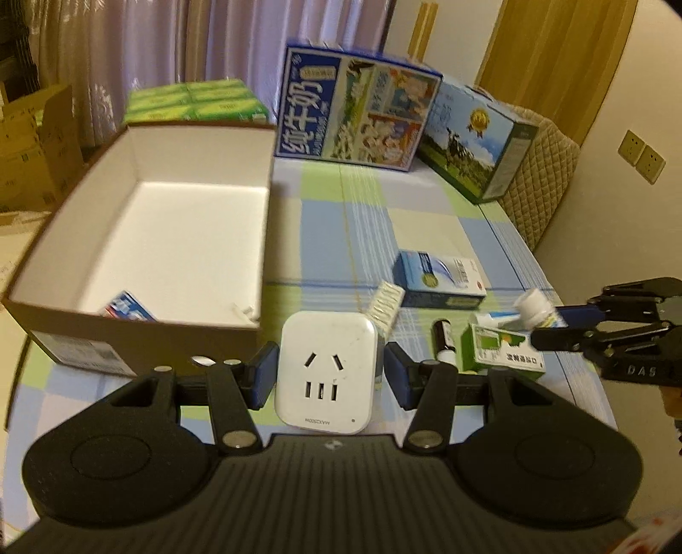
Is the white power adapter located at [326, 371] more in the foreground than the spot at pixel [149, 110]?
Yes
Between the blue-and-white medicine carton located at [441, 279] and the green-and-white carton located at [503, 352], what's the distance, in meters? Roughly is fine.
It comes to 0.12 m.
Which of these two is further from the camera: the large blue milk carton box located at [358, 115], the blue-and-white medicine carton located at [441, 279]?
It's the large blue milk carton box.
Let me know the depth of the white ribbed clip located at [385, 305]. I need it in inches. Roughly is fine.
Close to 13 in.
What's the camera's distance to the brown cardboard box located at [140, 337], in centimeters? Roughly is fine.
Its depth is about 20 cm.
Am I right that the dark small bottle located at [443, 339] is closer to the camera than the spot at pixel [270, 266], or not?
Yes
